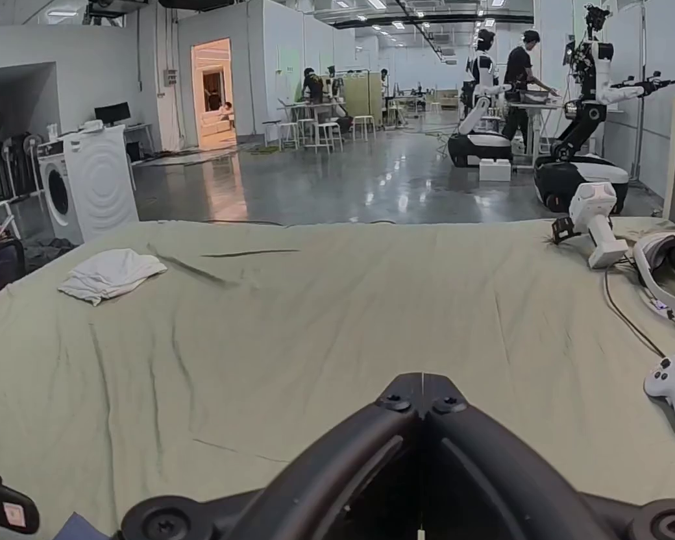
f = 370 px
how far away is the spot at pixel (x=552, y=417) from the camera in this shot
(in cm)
38cm

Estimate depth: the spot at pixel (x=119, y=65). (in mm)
5856mm

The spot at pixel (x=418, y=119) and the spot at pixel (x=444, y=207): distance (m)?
4.17m

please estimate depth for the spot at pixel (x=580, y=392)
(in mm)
396mm

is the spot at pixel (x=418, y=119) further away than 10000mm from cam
No

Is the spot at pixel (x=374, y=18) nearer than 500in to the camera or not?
Yes

